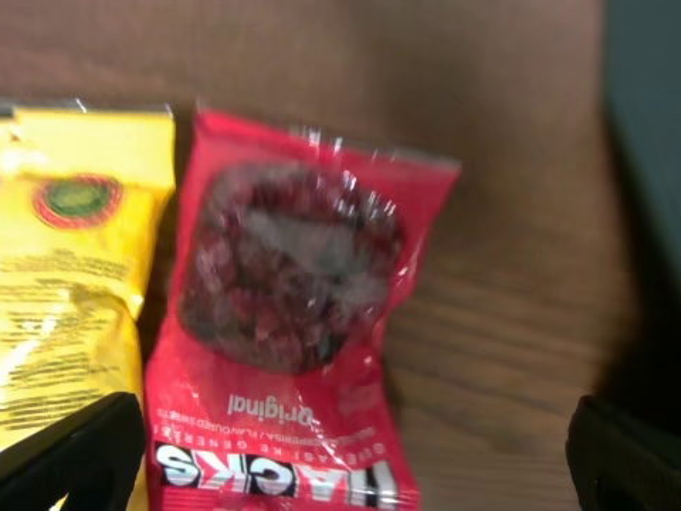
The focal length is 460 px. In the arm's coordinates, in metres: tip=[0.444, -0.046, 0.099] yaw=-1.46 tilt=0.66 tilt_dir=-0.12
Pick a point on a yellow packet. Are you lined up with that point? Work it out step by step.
Yellow packet: pixel (10, 270)
Where the gripper would land if lowered vertically: (316, 386)
Offset right in the picture ~ -0.103 m
Offset up in the picture ~ 0.039 m
Picture right, in the arm's axes = (cos(yaw), sin(yaw)) = (cos(-1.46), sin(-1.46)) = (0.111, -0.994)
Picture up, in the arm's axes = (-sin(yaw), cos(yaw)) = (0.994, 0.111)
Move = offset right * picture right + offset up * picture up = -0.103 * (0.111, -0.994) + 0.039 * (0.994, 0.111) = (0.027, 0.107) m
New position = tip + move = (0.444, -0.046) + (0.027, 0.107) = (0.471, 0.061) m
Distance to move = sqrt(0.027**2 + 0.107**2) = 0.110 m
Lined up (within 0.02 m)? 0.110 >= 0.02, so no
